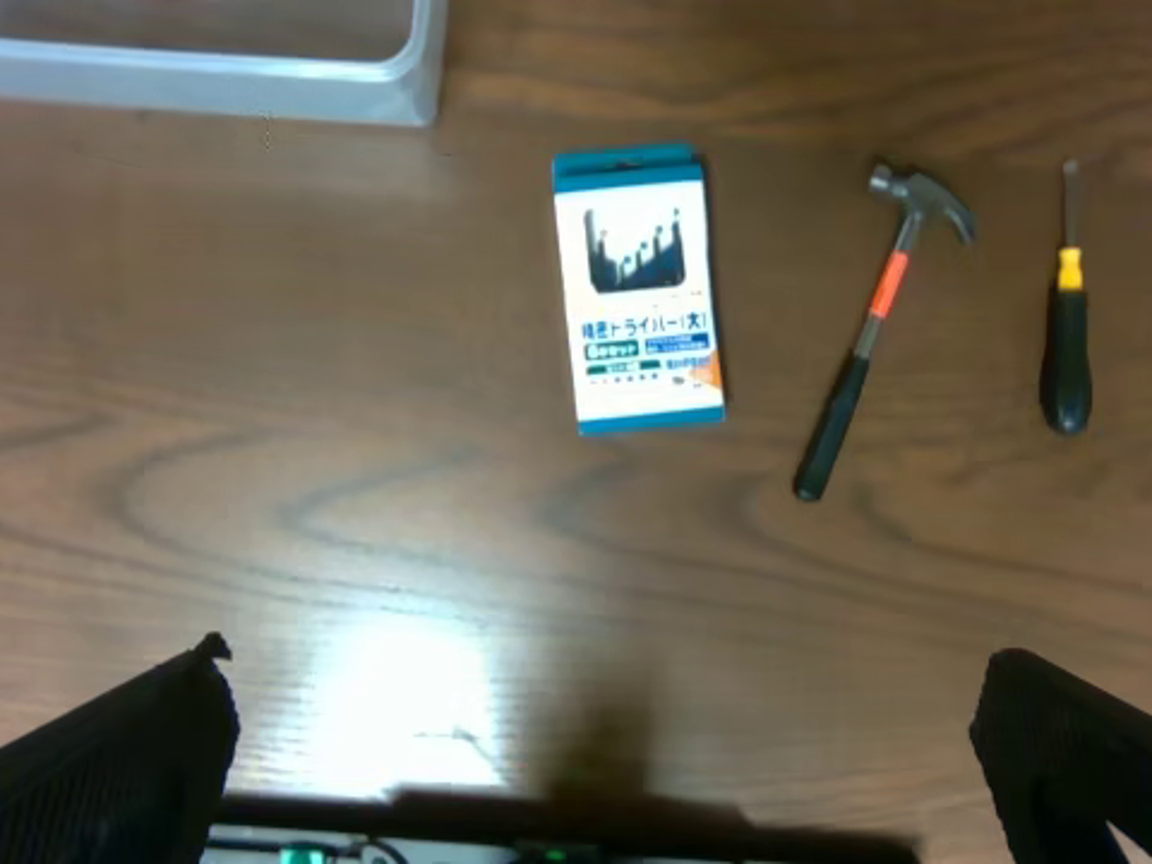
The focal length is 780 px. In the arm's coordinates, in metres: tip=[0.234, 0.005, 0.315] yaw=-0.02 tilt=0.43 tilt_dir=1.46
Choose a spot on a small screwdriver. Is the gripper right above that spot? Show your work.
Small screwdriver: at (1066, 358)
Going straight down, the gripper lands at: (576, 493)
Error right in the picture ≈ 0.262 m
Error up in the picture ≈ 0.074 m
Picture right, in the arm's axes = (cos(yaw), sin(yaw)) = (cos(-0.02), sin(-0.02)) = (1.000, -0.020)
Picture up, in the arm's axes = (-sin(yaw), cos(yaw)) = (0.020, 1.000)
Move = error right · picture right + error up · picture up = 0.262 · (1.000, -0.020) + 0.074 · (0.020, 1.000) = (0.263, 0.069) m
Goal = tip + move = (0.234, 0.005) + (0.263, 0.069) = (0.497, 0.074) m
Distance to move = √(0.263² + 0.069²) = 0.272 m
Lined up (within 0.02 m)? 0.272 ≥ 0.02, so no
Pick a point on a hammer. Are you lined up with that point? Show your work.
Hammer: at (927, 200)
Going straight down, the gripper lands at: (576, 493)
Error right in the picture ≈ 0.187 m
Error up in the picture ≈ 0.159 m
Picture right, in the arm's axes = (cos(yaw), sin(yaw)) = (cos(-0.02), sin(-0.02)) = (1.000, -0.020)
Picture up, in the arm's axes = (-sin(yaw), cos(yaw)) = (0.020, 1.000)
Move = error right · picture right + error up · picture up = 0.187 · (1.000, -0.020) + 0.159 · (0.020, 1.000) = (0.190, 0.155) m
Goal = tip + move = (0.234, 0.005) + (0.190, 0.155) = (0.424, 0.160) m
Distance to move = √(0.190² + 0.155²) = 0.245 m
Lined up (within 0.02 m)? 0.245 ≥ 0.02, so no
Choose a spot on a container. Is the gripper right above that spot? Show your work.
Container: at (80, 61)
Going straight down, the gripper lands at: (576, 493)
Error right in the picture ≈ -0.216 m
Error up in the picture ≈ 0.191 m
Picture right, in the arm's axes = (cos(yaw), sin(yaw)) = (cos(-0.02), sin(-0.02)) = (1.000, -0.020)
Picture up, in the arm's axes = (-sin(yaw), cos(yaw)) = (0.020, 1.000)
Move = error right · picture right + error up · picture up = -0.216 · (1.000, -0.020) + 0.191 · (0.020, 1.000) = (-0.212, 0.195) m
Goal = tip + move = (0.234, 0.005) + (-0.212, 0.195) = (0.022, 0.200) m
Distance to move = √((-0.212)² + 0.195²) = 0.288 m
Lined up (within 0.02 m)? 0.288 ≥ 0.02, so no
